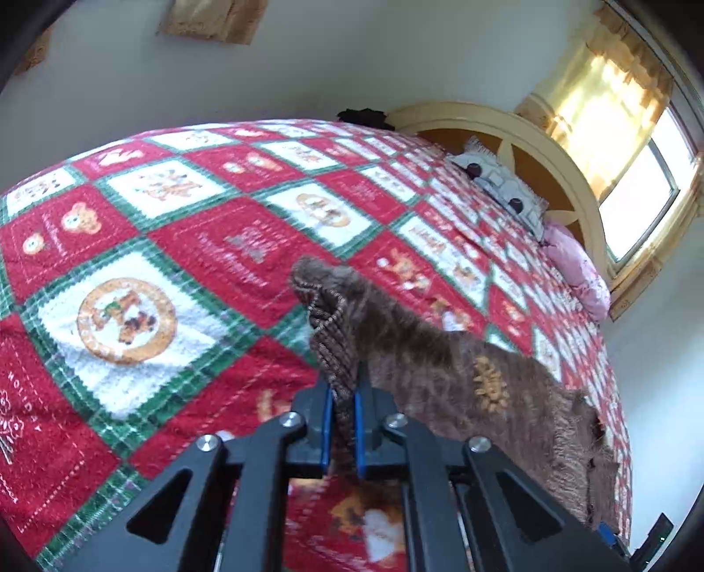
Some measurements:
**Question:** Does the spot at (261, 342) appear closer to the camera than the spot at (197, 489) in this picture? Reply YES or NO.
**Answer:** NO

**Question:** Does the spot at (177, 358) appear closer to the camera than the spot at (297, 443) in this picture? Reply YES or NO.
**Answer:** NO

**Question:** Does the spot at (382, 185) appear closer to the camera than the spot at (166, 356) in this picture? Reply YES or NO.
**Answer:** NO

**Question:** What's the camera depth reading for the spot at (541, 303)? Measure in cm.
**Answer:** 43.1 cm

